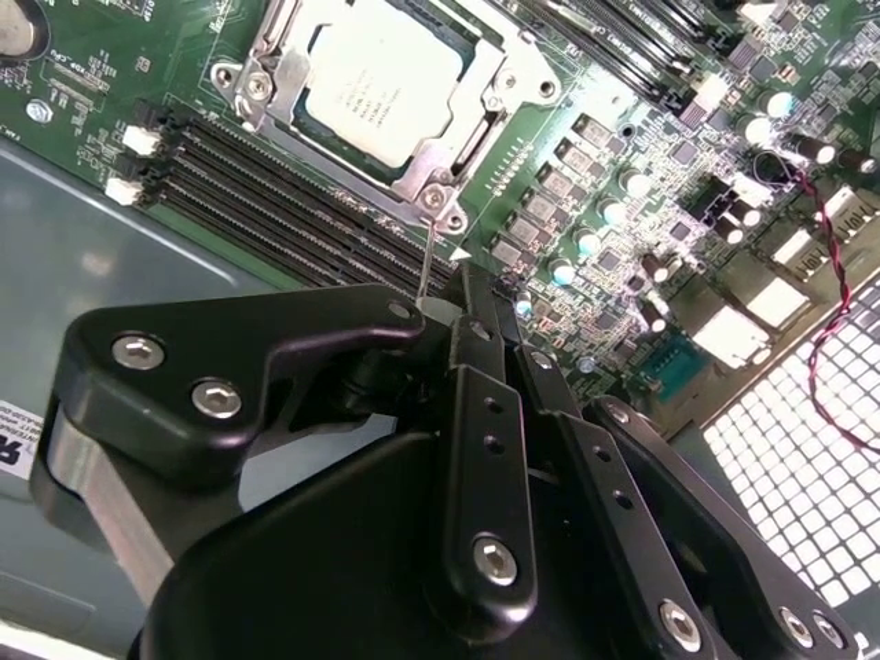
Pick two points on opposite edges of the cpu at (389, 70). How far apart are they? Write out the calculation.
True size ≈ 4.3 cm
Endpoints: (343, 138), (421, 25)
Apparent size = sqrt((421 - 343)^2 + (138 - 25)^2) = 137 px
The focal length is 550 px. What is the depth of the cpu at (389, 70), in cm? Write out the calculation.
Depth = focal length * true size / apparent size = 550 * 4.3 / 137 = 17.3 cm
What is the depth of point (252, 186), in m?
0.199
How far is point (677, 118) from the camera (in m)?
0.171
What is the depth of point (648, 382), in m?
0.235
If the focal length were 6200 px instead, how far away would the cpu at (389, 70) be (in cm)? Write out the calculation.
Depth = focal length * true size / apparent size = 6200 * 4.3 / 137 = 194.6 cm
